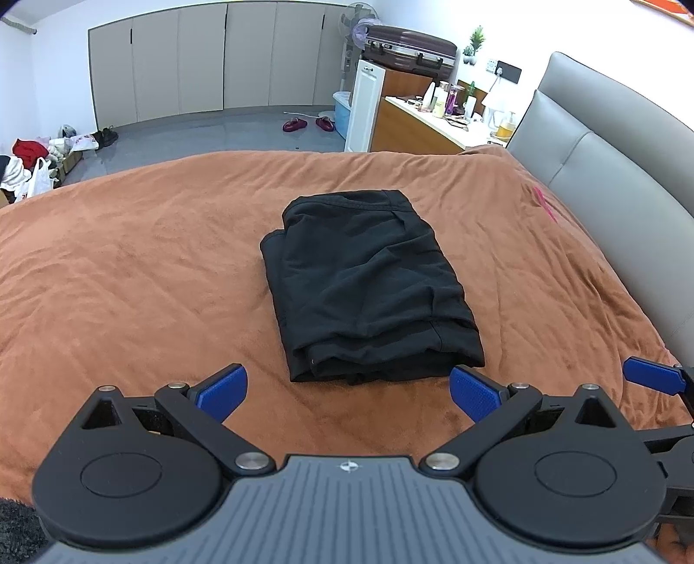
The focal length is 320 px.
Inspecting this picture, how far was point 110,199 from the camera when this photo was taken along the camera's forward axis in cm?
52.3

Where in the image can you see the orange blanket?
(130,269)

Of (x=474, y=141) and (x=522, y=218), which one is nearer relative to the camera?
(x=522, y=218)

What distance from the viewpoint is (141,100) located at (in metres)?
2.01

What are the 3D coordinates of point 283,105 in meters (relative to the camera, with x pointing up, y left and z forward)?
(1.670, 0.593, 2.549)

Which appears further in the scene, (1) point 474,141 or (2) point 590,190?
(1) point 474,141

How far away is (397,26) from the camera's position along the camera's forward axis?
1.72 metres

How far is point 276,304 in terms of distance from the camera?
411mm

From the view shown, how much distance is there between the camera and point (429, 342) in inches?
15.42

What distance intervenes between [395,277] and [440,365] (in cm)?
13.8

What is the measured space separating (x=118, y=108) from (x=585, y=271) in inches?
129.39

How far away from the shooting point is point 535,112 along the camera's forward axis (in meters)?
0.88

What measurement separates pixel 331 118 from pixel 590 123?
7.088 feet

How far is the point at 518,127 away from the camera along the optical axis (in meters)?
0.96

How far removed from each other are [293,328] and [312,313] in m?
0.03

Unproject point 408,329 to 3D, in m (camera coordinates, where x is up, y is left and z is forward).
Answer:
(-0.049, -0.073, 0.400)

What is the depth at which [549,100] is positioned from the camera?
0.84 metres

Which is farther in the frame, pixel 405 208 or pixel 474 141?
pixel 474 141
